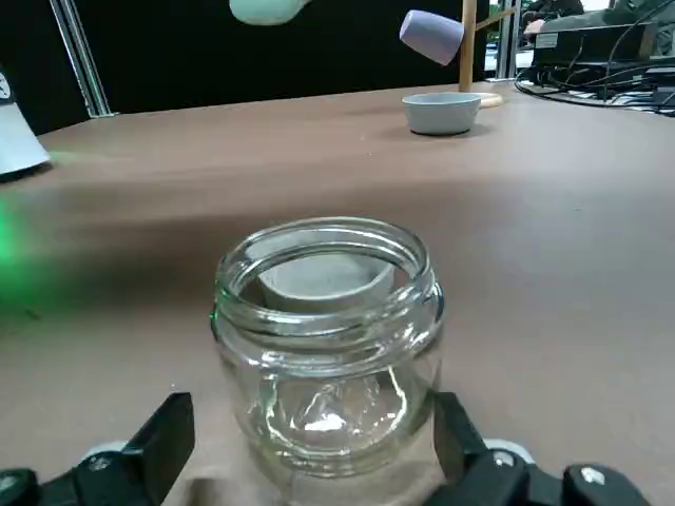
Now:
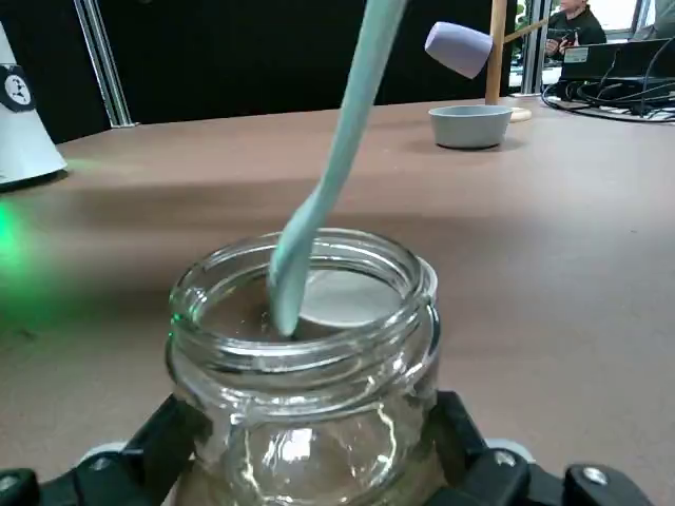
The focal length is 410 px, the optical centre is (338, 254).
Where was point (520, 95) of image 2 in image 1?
[494, 80]
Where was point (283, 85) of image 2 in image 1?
[262, 73]
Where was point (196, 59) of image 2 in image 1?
[174, 48]
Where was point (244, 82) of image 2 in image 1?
[223, 71]
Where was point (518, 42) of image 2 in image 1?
[494, 27]
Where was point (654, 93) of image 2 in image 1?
[618, 78]
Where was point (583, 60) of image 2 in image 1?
[553, 45]
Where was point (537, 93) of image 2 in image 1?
[510, 77]
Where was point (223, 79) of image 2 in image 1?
[202, 68]
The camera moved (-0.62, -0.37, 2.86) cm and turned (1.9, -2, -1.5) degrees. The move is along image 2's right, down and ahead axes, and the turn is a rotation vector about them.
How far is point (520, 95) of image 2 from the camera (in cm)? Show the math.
Match in image 1: (494, 80)
Lens distortion: small
With the camera's turn undone = (494, 80) rotated by (-1.9, 2, 1.5) degrees = (513, 98)
Parallax in x = 513 − 520 = -7 px, too small to triangulate
Estimated depth ≈ 108.8 cm
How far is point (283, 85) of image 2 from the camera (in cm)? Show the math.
Match in image 1: (262, 73)
Lens distortion: small
With the camera's turn undone = (262, 73) rotated by (-1.9, 2, 1.5) degrees = (282, 88)
Parallax in y = 88 − 85 = 3 px, too small to triangulate
Estimated depth ≈ 109.2 cm
